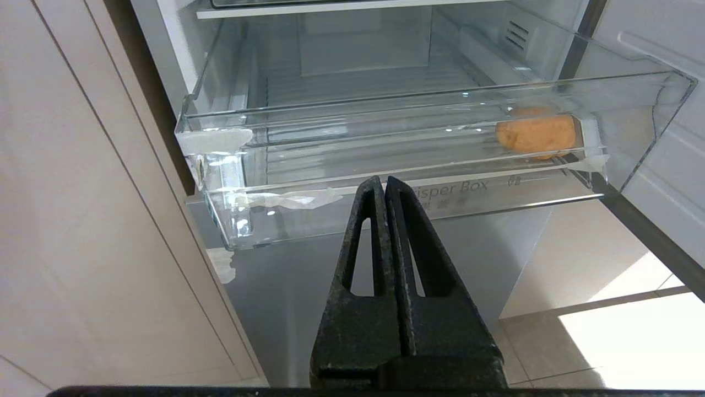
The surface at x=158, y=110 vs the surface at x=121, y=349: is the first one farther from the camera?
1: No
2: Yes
1
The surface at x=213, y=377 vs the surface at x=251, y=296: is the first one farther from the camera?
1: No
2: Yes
2
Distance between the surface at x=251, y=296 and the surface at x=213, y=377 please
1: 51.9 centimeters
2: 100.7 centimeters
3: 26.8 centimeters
1
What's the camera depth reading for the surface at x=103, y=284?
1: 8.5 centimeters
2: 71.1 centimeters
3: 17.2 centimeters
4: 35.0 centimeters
2
